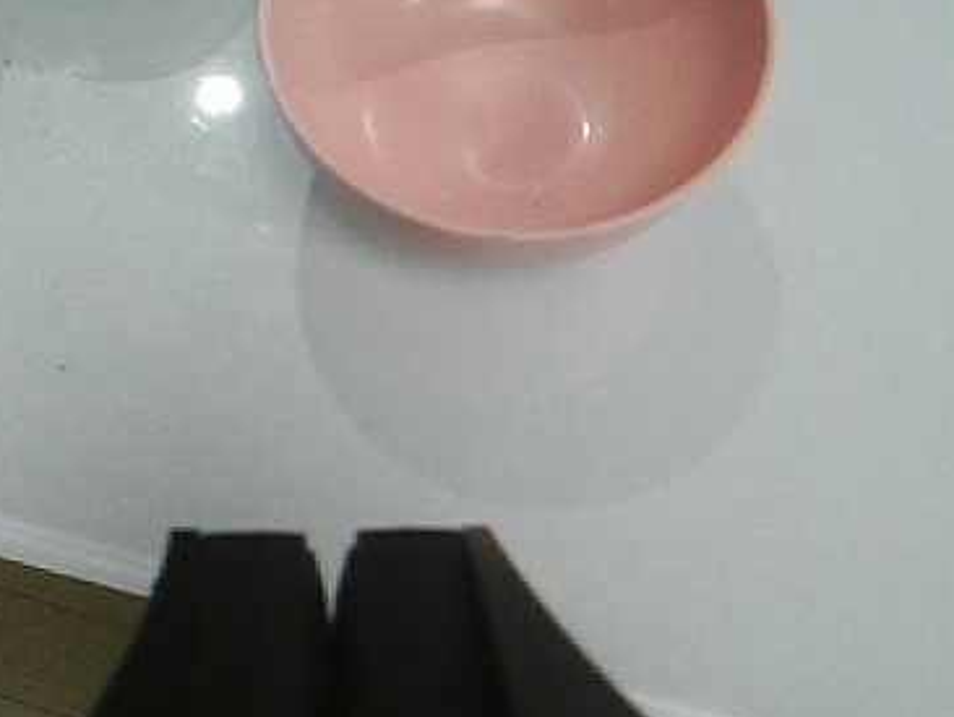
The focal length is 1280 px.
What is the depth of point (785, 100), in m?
0.389
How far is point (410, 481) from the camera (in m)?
0.341
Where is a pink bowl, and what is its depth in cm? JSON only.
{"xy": [514, 24], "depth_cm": 38.7}
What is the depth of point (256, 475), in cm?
34.3
